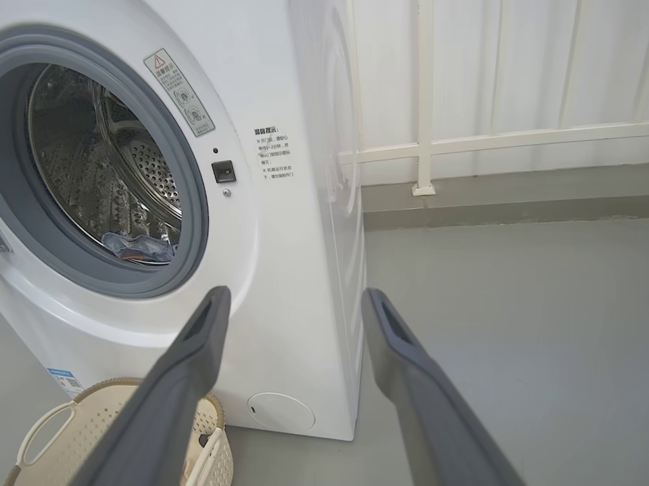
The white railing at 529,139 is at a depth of 103.0 cm.
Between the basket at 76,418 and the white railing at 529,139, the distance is 129.2 cm.
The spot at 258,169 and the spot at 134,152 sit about 55.4 cm from each other.
